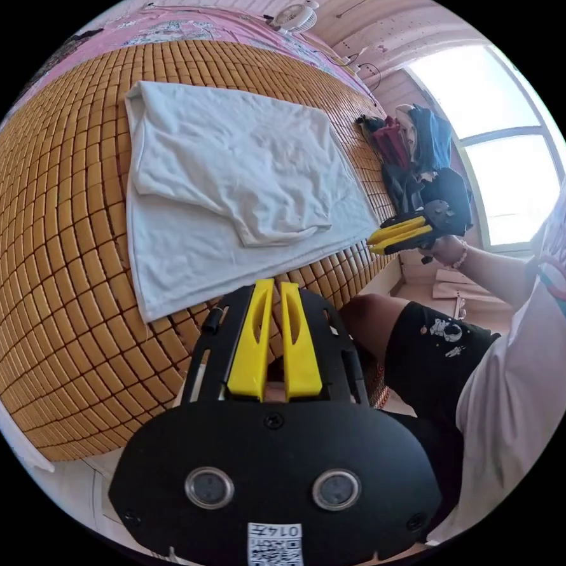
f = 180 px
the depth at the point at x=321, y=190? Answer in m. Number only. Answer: 0.368
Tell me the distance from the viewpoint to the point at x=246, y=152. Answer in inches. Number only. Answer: 10.7
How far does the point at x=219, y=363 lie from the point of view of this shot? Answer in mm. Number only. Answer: 67
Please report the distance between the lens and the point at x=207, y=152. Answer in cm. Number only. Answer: 23.2
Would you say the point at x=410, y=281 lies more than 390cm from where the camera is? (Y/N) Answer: N
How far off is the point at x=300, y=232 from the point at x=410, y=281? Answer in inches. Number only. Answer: 96.8
